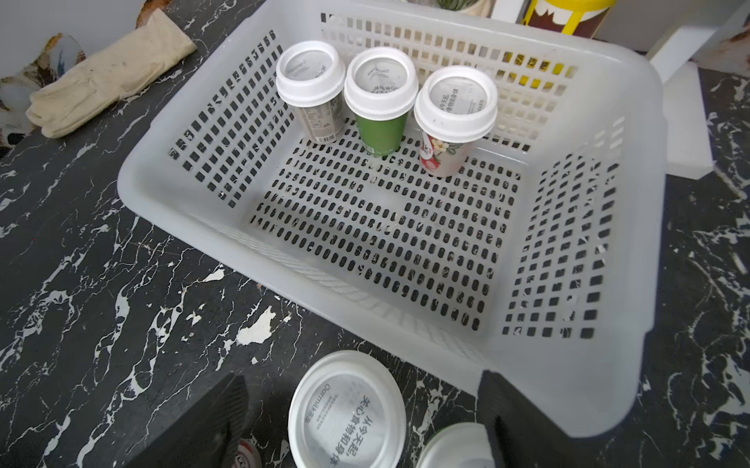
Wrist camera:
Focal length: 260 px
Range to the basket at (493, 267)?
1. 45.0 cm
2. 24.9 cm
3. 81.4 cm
2.

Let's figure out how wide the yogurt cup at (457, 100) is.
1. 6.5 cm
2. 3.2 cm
1.

